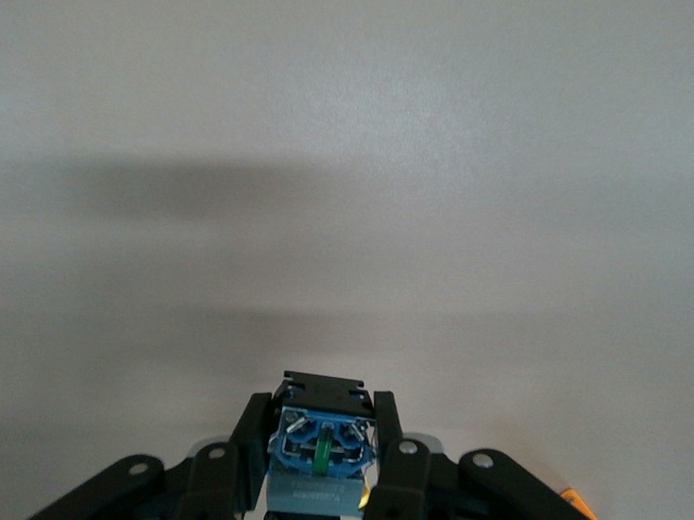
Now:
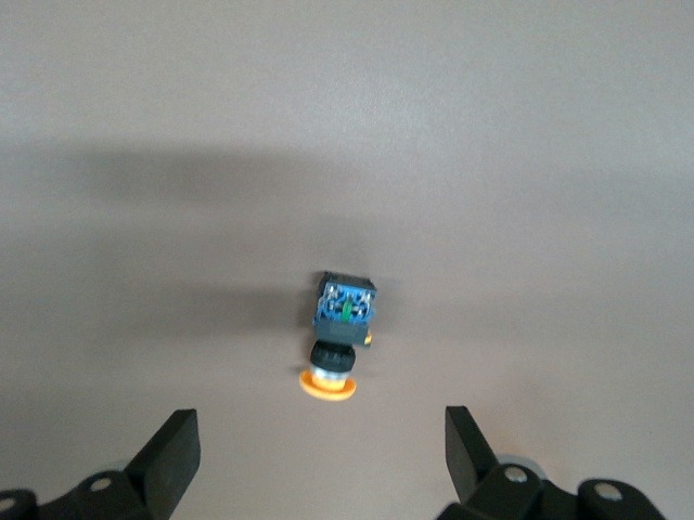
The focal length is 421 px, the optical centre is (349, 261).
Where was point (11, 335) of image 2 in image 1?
out of view
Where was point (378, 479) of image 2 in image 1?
hidden
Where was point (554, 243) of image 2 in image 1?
[592, 236]
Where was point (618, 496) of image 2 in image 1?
on the gripper
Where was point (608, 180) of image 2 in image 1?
[654, 164]
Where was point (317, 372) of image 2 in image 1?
hidden
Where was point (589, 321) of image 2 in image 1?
[632, 325]
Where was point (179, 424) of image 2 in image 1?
on the gripper
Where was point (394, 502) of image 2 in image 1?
out of view
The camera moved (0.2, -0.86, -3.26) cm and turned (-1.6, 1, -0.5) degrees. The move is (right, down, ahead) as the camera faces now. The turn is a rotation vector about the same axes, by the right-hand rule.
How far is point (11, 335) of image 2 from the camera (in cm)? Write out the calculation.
Match in image 1: out of view, so can't triangulate
Depth ≈ 27.0 cm
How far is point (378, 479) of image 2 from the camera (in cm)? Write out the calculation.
Match in image 1: hidden, so can't triangulate
Depth ≈ 33.0 cm
